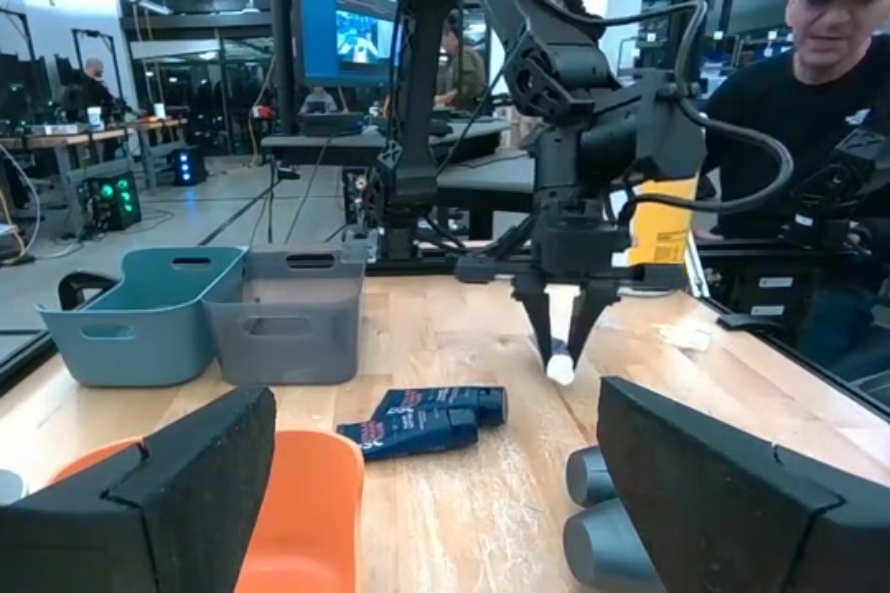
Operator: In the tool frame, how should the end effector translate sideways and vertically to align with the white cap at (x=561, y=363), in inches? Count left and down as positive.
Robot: (-5.5, 5.8)
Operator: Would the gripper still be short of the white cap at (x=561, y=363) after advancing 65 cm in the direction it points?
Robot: No.
